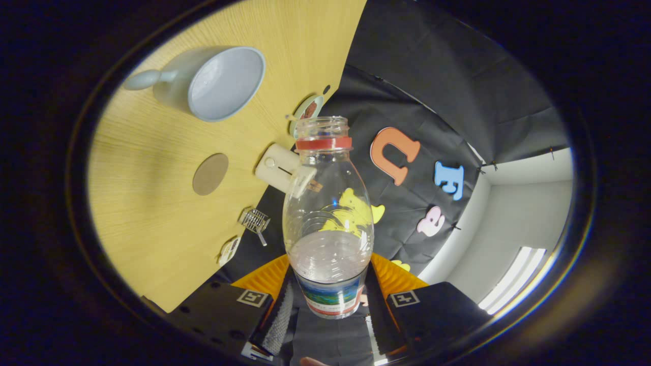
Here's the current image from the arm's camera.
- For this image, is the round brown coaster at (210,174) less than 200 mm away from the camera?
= Nope
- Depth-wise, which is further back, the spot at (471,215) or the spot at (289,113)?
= spot at (471,215)
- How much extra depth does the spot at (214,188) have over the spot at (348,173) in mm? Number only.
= 292
